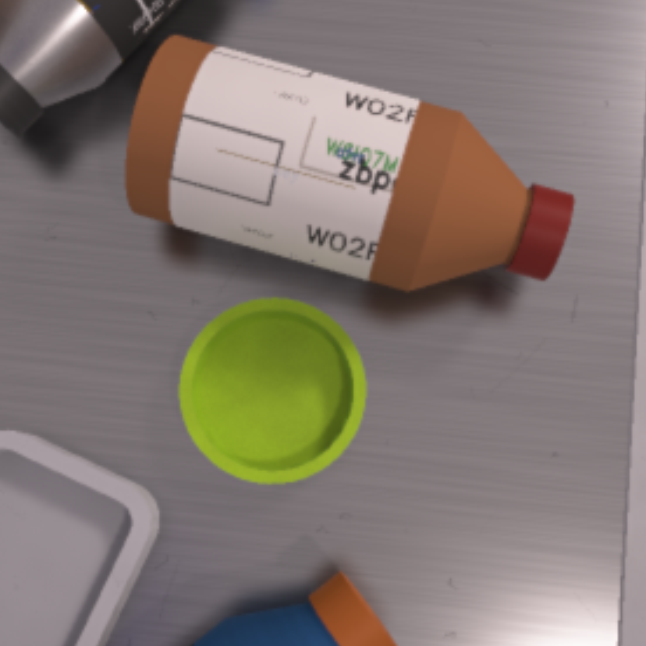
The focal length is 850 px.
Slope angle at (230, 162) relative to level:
28°
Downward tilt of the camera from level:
79°
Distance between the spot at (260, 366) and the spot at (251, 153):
8.1 centimeters
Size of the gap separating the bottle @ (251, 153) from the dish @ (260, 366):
1.4 centimeters
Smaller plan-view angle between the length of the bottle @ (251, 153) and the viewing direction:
74°
